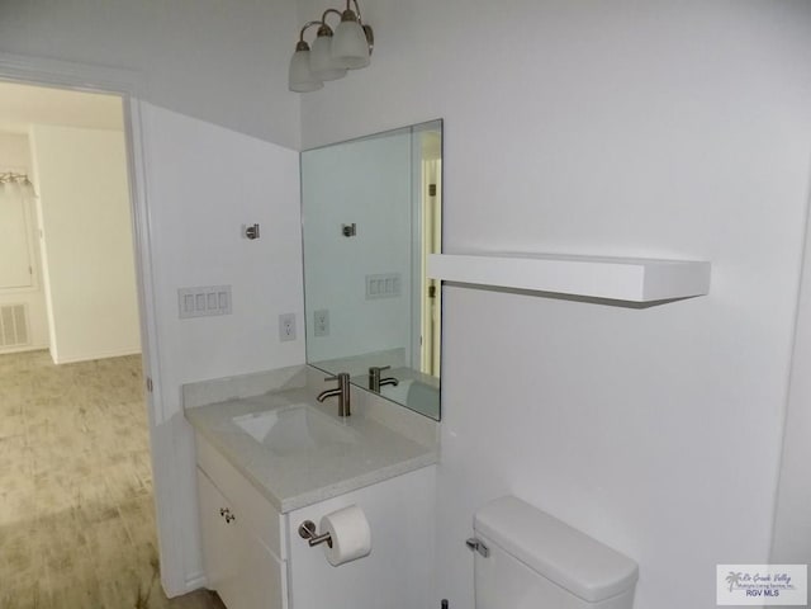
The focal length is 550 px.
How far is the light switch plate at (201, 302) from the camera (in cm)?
218.8
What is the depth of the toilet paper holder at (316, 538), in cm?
149.3
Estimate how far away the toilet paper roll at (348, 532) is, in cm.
145.2
